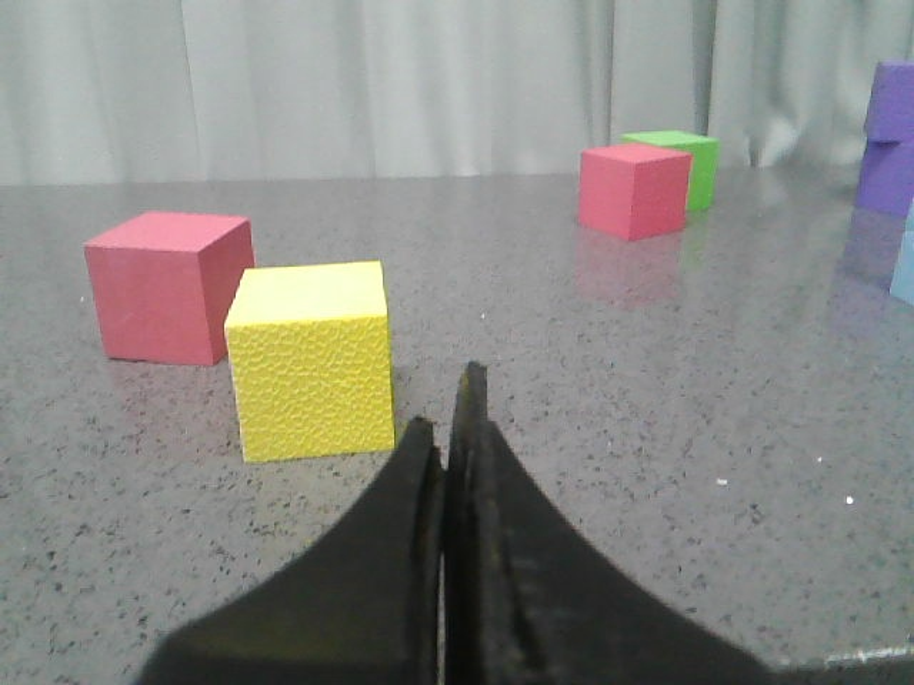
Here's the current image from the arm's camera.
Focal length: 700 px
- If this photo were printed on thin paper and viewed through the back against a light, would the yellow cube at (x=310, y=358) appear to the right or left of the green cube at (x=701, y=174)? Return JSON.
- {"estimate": "right"}
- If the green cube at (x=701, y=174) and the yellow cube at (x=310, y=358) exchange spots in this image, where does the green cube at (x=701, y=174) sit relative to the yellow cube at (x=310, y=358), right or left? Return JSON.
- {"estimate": "left"}
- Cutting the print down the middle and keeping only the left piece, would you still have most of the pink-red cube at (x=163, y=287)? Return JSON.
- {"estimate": "yes"}
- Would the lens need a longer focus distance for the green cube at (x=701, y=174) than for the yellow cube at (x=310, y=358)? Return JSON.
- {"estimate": "yes"}
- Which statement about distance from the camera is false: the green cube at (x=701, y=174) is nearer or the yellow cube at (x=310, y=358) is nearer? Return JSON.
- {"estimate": "the green cube is nearer"}
